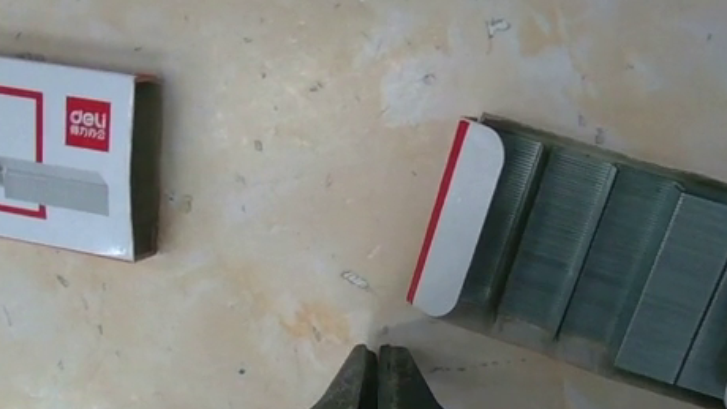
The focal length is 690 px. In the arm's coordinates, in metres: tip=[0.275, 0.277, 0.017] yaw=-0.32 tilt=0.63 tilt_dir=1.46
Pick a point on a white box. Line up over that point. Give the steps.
White box: at (2, 142)
Going straight down, the gripper lands at: (384, 355)
Gap right in the picture ≈ -0.079 m
Gap up in the picture ≈ 0.045 m
Picture right, in the arm's axes = (cos(yaw), sin(yaw)) = (cos(-0.32), sin(-0.32)) = (0.949, -0.315)
Picture up, in the arm's axes = (-sin(yaw), cos(yaw)) = (0.315, 0.949)
Move = gap right * picture right + gap up * picture up = -0.079 * (0.949, -0.315) + 0.045 * (0.315, 0.949) = (-0.061, 0.068) m
Goal = tip + move = (0.275, 0.277) + (-0.061, 0.068) = (0.214, 0.345) m
Length of the move = sqrt((-0.061)^2 + 0.068^2) = 0.091 m
Already lined up (within 0.02 m)? 0.091 >= 0.02, so no
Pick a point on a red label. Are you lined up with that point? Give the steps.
Red label: at (86, 111)
Going straight down, the gripper lands at: (384, 355)
Gap right in the picture ≈ -0.058 m
Gap up in the picture ≈ 0.052 m
Picture right, in the arm's axes = (cos(yaw), sin(yaw)) = (cos(-0.32), sin(-0.32)) = (0.949, -0.315)
Picture up, in the arm's axes = (-sin(yaw), cos(yaw)) = (0.315, 0.949)
Move = gap right * picture right + gap up * picture up = -0.058 * (0.949, -0.315) + 0.052 * (0.315, 0.949) = (-0.039, 0.068) m
Goal = tip + move = (0.275, 0.277) + (-0.039, 0.068) = (0.236, 0.345) m
Length of the move = sqrt((-0.039)^2 + 0.068^2) = 0.078 m
Lined up (within 0.02 m)? 0.078 >= 0.02, so no
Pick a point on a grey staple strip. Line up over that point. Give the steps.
Grey staple strip: at (62, 187)
Going straight down, the gripper lands at: (384, 355)
Gap right in the picture ≈ -0.066 m
Gap up in the picture ≈ 0.037 m
Picture right, in the arm's axes = (cos(yaw), sin(yaw)) = (cos(-0.32), sin(-0.32)) = (0.949, -0.315)
Picture up, in the arm's axes = (-sin(yaw), cos(yaw)) = (0.315, 0.949)
Move = gap right * picture right + gap up * picture up = -0.066 * (0.949, -0.315) + 0.037 * (0.315, 0.949) = (-0.051, 0.056) m
Goal = tip + move = (0.275, 0.277) + (-0.051, 0.056) = (0.224, 0.333) m
Length of the move = sqrt((-0.051)^2 + 0.056^2) = 0.076 m
Already lined up (within 0.02 m)? 0.076 >= 0.02, so no
